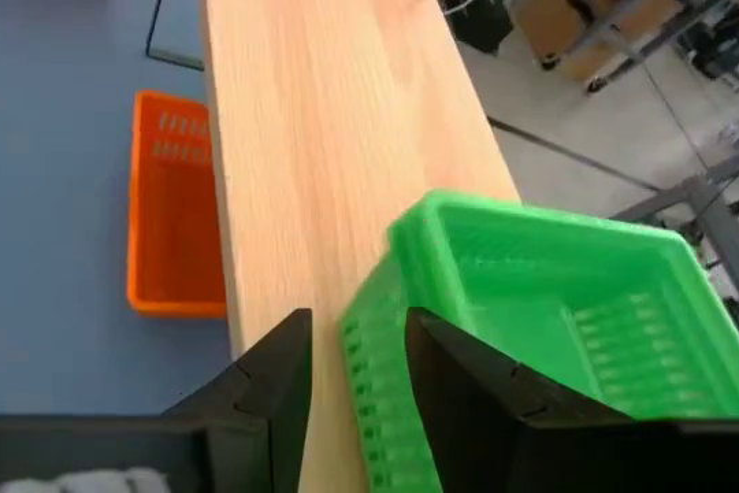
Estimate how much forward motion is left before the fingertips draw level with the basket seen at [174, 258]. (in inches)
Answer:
7.7
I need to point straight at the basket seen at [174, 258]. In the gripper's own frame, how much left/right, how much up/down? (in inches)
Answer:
left: 4.4; down: 2.4
